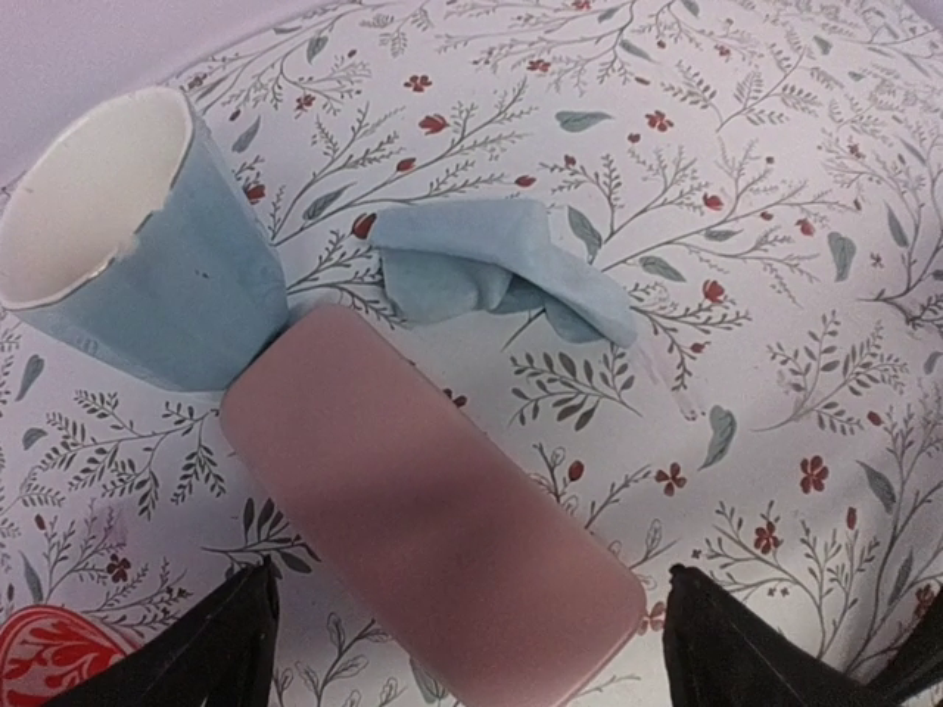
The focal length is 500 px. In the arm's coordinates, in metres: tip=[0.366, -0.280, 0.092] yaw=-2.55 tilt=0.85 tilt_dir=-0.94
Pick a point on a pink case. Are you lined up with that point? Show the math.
Pink case: at (463, 558)
Where the gripper would land if lowered vertically: (477, 583)
Offset right in the picture ≈ -0.004 m
Offset up in the picture ≈ 0.008 m
Picture right, in the arm's axes = (cos(yaw), sin(yaw)) = (cos(-2.55), sin(-2.55)) = (-0.830, -0.558)
Picture up, in the arm's axes = (-sin(yaw), cos(yaw)) = (0.558, -0.830)
Move = offset right × picture right + offset up × picture up = -0.004 × (-0.830, -0.558) + 0.008 × (0.558, -0.830) = (0.008, -0.004) m
Target = tip + move = (0.366, -0.280) + (0.008, -0.004) = (0.374, -0.284) m
Distance to move = √(0.008² + (-0.004)²) = 0.009 m
Lined up (within 0.02 m)? 0.009 < 0.02, so yes
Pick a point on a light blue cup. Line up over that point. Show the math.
Light blue cup: at (136, 254)
Where the gripper would land if lowered vertically: (477, 583)
Offset right in the picture ≈ -0.081 m
Offset up in the picture ≈ 0.073 m
Picture right, in the arm's axes = (cos(yaw), sin(yaw)) = (cos(-2.55), sin(-2.55)) = (-0.830, -0.558)
Picture up, in the arm's axes = (-sin(yaw), cos(yaw)) = (0.558, -0.830)
Move = offset right × picture right + offset up × picture up = -0.081 × (-0.830, -0.558) + 0.073 × (0.558, -0.830) = (0.108, -0.015) m
Target = tip + move = (0.366, -0.280) + (0.108, -0.015) = (0.474, -0.295) m
Distance to move = √(0.108² + (-0.015)²) = 0.109 m
Lined up already (within 0.02 m)? 0.109 ≥ 0.02, so no
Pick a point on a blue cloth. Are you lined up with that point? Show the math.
Blue cloth: at (457, 258)
Where the gripper would land if lowered vertically: (477, 583)
Offset right in the picture ≈ -0.008 m
Offset up in the picture ≈ 0.121 m
Picture right, in the arm's axes = (cos(yaw), sin(yaw)) = (cos(-2.55), sin(-2.55)) = (-0.830, -0.558)
Picture up, in the arm's axes = (-sin(yaw), cos(yaw)) = (0.558, -0.830)
Move = offset right × picture right + offset up × picture up = -0.008 × (-0.830, -0.558) + 0.121 × (0.558, -0.830) = (0.074, -0.096) m
Target = tip + move = (0.366, -0.280) + (0.074, -0.096) = (0.440, -0.376) m
Distance to move = √(0.074² + (-0.096)²) = 0.121 m
Lined up (within 0.02 m)? 0.121 ≥ 0.02, so no
